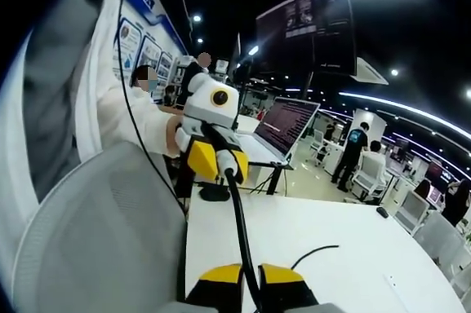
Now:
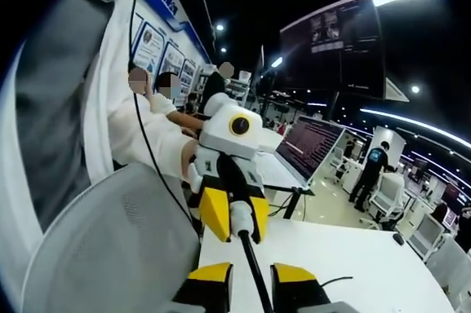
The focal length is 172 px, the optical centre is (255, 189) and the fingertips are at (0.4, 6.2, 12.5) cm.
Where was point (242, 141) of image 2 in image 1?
[222, 111]
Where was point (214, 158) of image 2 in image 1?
[198, 125]
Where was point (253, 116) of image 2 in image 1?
[231, 90]
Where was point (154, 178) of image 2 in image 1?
[141, 156]
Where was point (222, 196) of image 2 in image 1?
[209, 147]
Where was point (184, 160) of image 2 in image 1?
[169, 134]
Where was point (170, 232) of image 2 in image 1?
[157, 209]
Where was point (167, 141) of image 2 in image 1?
[152, 120]
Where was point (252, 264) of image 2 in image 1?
[237, 209]
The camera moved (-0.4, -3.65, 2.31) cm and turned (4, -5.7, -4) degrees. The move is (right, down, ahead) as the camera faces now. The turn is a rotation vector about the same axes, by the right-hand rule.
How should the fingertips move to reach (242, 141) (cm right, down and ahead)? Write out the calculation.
Same point in image 1: (222, 111)
Lens distortion: too large to triangulate
Depth by eye ≈ 21.0 cm
Right of the camera = (x − centre x) × depth ÷ focal length = (242 − 255) × 21.0 ÷ 172 = -1.6 cm
Down from the camera = (y − centre y) × depth ÷ focal length = (141 − 189) × 21.0 ÷ 172 = -5.9 cm
From the fingertips = (right, down, depth) − fingertips = (-1.6, -5.9, 21.0) − (0.4, 6.2, 12.5) = (-2.0, -12.1, 8.5) cm
Between the fingers? no
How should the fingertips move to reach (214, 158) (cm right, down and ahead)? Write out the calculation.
Same point in image 1: (198, 125)
Lens distortion: too large to triangulate
Depth by eye ≈ 18.9 cm
Right of the camera ≈ -4.7 cm
Down from the camera ≈ -3.5 cm
From the fingertips = (right, down, depth) − fingertips = (-4.7, -3.5, 18.9) − (0.4, 6.2, 12.5) = (-5.1, -9.7, 6.4) cm
Between the fingers? no
